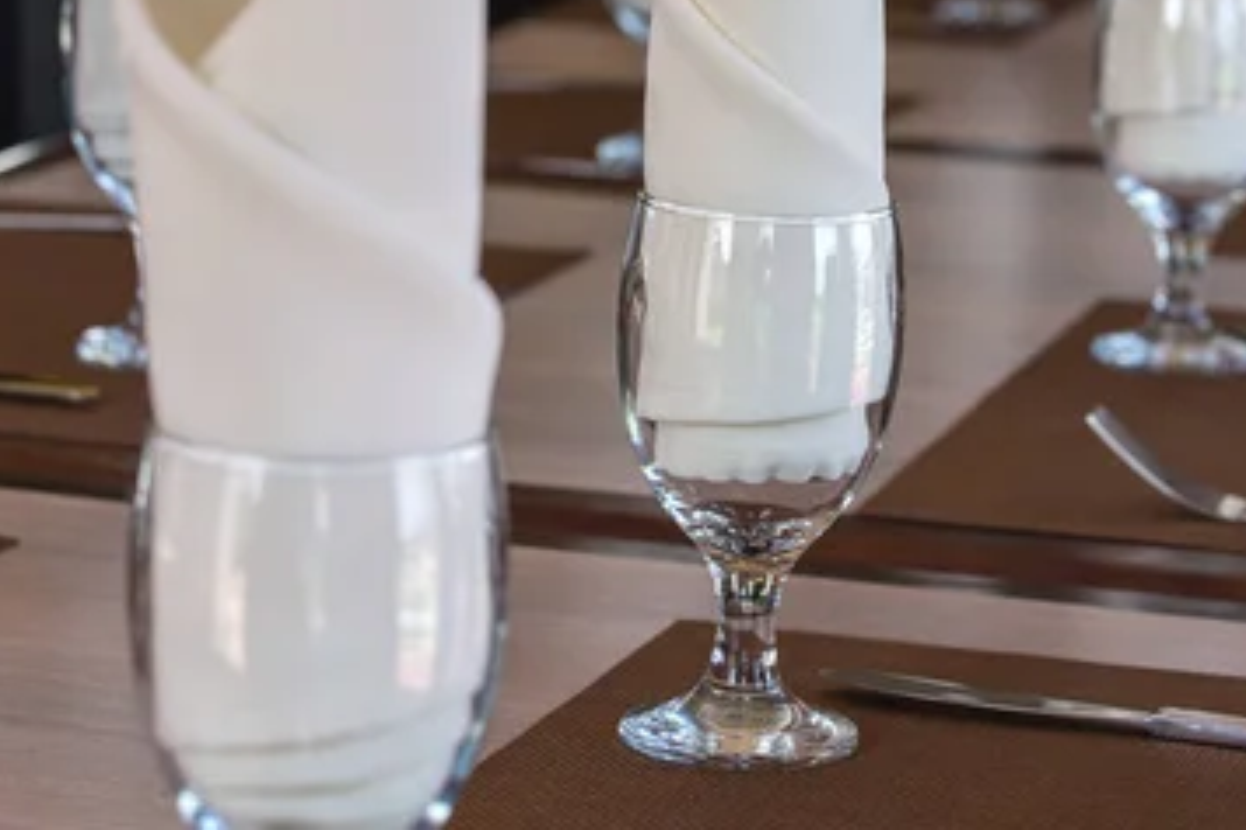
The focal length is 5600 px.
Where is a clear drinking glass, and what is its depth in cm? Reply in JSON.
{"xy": [757, 436], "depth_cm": 156.2}
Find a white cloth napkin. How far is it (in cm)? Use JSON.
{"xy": [778, 26], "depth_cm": 159.4}
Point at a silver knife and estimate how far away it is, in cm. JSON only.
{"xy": [1230, 733], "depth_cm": 164.3}
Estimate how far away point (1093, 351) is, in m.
2.204
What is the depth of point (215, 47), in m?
1.297
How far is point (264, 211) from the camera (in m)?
1.291
